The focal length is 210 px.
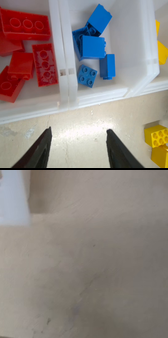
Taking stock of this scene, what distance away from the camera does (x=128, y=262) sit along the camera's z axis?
157 millimetres

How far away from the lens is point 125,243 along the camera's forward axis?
15.9cm

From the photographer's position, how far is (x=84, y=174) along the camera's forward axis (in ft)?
0.55

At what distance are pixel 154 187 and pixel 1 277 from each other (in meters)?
0.12

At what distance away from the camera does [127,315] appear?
152 mm

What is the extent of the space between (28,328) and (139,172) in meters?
0.13

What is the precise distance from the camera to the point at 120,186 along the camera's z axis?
16.4 centimetres

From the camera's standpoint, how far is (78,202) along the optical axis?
0.16 meters

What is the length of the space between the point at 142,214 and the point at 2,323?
0.13 m

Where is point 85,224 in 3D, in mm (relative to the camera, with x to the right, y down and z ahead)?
(-1, -19, 162)

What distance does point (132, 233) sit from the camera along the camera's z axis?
15.9cm

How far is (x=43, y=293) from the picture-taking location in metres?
0.16

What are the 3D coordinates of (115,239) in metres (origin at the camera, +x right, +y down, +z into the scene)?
(0.020, -0.008, 0.159)

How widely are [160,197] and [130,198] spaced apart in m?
0.02

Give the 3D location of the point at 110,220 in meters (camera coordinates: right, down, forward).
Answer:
(0.017, -0.021, 0.161)

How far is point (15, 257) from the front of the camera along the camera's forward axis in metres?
0.16

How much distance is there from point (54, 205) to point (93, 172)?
0.04m

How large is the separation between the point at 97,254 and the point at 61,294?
1.47 inches
